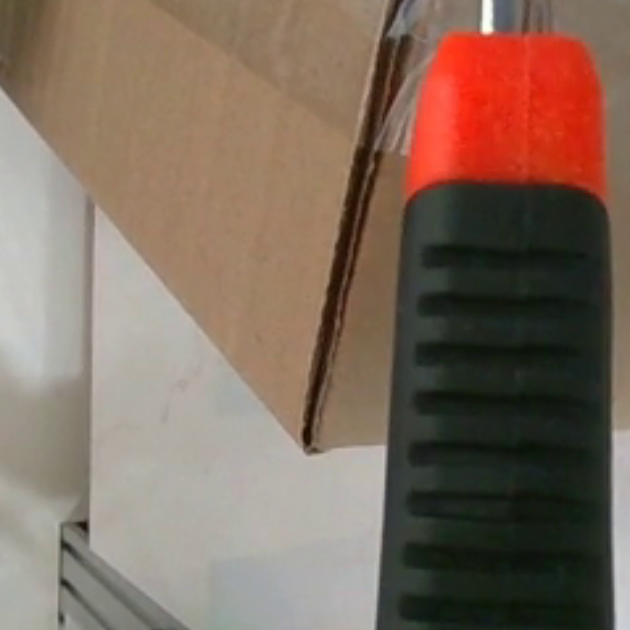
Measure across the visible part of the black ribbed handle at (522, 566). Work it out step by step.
Actual size ≈ 1.4 cm
Endpoints: (383, 566), (610, 566)
Size in pixels = 610 - 383 = 227 px
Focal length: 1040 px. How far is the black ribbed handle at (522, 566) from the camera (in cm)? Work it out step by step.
Distance = focal length * actual size / size in pixels = 1040 * 1.4 / 227 = 6.4 cm
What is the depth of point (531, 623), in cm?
6.3
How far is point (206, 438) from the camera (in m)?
0.578
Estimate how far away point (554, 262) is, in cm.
7.0
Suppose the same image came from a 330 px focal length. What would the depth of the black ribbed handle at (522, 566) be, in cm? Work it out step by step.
Distance = focal length * actual size / size in pixels = 330 * 1.4 / 227 = 2.0 cm
